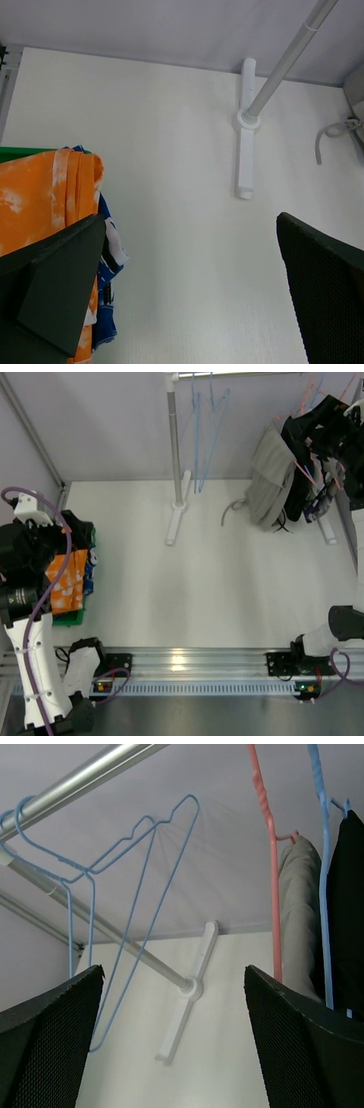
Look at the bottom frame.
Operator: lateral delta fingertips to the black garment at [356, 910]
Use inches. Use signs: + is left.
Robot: -6.7
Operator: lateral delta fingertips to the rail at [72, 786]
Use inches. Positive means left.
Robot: 3.3
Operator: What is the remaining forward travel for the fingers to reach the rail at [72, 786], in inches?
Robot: 6.7
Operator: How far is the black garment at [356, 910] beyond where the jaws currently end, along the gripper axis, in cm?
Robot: 10.8
